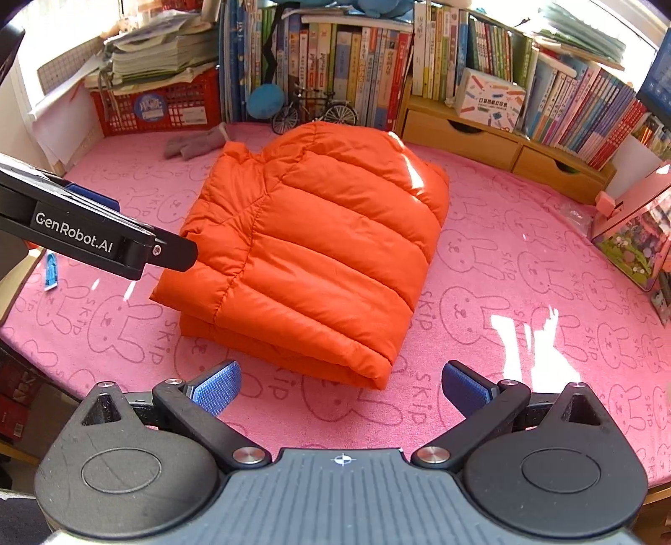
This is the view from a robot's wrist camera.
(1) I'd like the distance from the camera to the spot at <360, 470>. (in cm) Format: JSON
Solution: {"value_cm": 5.2}
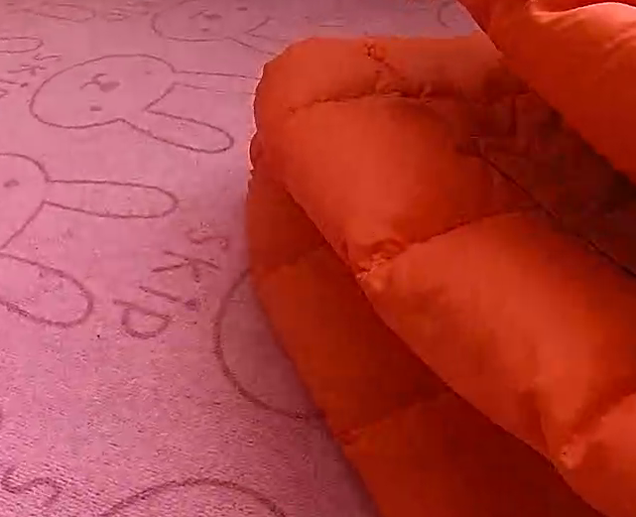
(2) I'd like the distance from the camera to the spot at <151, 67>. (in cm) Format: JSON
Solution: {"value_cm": 34.0}
